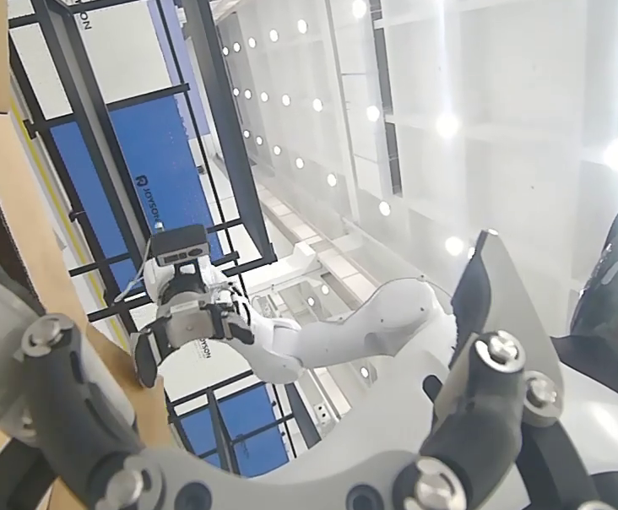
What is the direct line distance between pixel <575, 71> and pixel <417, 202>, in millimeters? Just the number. 2468
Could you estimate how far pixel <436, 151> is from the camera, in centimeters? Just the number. 520.2
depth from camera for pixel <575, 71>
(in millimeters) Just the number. 3727
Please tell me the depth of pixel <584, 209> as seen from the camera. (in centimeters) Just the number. 420.9
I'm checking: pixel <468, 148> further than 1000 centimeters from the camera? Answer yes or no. no
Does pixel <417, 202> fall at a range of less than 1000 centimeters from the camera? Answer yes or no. yes
